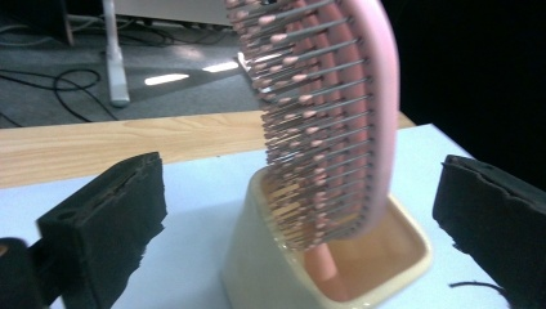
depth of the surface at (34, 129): 28.8cm
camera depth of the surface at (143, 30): 175.0cm
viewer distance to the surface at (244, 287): 16.6cm
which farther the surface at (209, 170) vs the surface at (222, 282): The surface at (209, 170)
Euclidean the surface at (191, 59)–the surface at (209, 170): 153.1cm
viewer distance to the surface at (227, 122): 37.8cm
